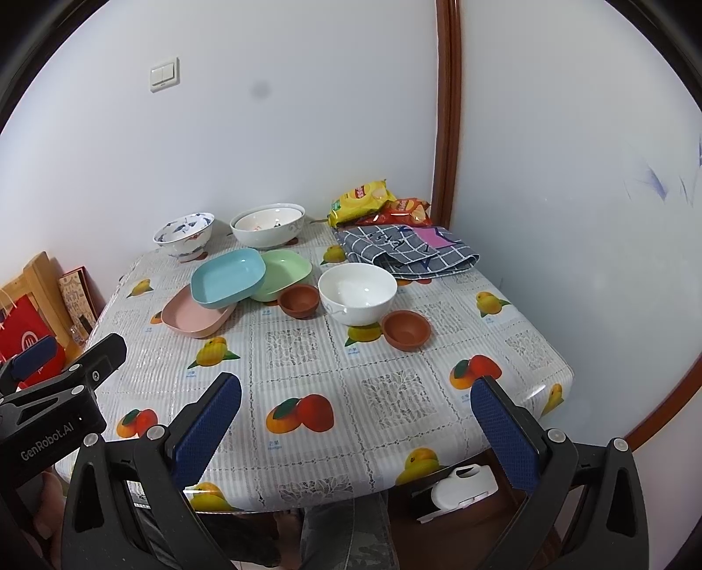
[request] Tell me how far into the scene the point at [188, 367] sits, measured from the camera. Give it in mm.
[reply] Estimated at 345 mm.
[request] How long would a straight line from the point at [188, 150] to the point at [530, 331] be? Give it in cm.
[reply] Straight line: 91.1 cm.
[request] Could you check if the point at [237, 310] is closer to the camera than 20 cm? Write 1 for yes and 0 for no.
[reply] 0
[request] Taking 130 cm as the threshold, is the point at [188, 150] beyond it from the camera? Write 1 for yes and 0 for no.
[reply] 0
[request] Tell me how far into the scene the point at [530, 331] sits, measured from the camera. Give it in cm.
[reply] Roughly 40.8 cm from the viewpoint.
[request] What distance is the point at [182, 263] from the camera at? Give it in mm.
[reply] Estimated at 589 mm.
